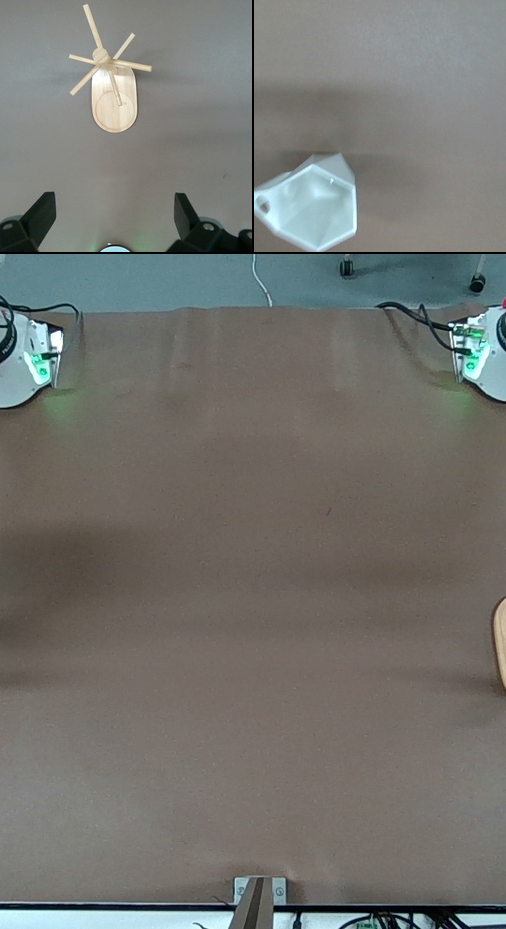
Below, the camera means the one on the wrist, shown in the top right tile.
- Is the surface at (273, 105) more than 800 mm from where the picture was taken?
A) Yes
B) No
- B
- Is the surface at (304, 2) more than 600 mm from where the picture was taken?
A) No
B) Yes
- A
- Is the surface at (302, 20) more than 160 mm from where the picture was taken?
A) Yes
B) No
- A
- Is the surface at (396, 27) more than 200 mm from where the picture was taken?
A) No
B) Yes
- B
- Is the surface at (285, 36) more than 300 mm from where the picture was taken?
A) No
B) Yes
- B
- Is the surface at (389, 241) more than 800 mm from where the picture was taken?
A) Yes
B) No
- B
